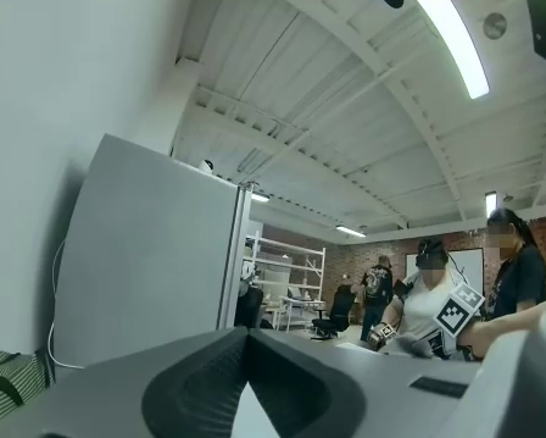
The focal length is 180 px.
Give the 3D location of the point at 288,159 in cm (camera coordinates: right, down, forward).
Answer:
(25.0, -94.3, 286.4)

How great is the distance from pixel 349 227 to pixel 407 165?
254.7 cm

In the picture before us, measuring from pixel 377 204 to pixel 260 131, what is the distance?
10.296 ft

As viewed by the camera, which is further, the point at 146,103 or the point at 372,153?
the point at 372,153

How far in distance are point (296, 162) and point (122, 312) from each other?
292.8 centimetres

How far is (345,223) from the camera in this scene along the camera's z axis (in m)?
5.09

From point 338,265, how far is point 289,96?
4867mm

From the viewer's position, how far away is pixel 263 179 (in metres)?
3.97

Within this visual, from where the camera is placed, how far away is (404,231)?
15.483ft

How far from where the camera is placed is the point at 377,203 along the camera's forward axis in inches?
161.00

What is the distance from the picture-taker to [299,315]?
176.41 inches

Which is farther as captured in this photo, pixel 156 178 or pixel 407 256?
pixel 407 256

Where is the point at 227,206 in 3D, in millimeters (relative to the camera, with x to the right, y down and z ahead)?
(-171, -47, 673)

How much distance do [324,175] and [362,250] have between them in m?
3.14

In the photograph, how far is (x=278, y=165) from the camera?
10.989 ft

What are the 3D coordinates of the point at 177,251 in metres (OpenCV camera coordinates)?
(-0.304, 0.104, 0.529)

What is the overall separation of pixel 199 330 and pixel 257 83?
91.51 inches

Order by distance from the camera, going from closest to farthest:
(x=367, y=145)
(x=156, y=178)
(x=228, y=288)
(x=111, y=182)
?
(x=111, y=182) < (x=156, y=178) < (x=228, y=288) < (x=367, y=145)

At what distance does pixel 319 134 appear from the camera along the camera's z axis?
255.0 centimetres

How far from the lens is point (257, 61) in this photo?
1571mm

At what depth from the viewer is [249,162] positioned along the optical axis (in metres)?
3.45

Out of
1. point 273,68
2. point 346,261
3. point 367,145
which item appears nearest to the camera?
point 273,68
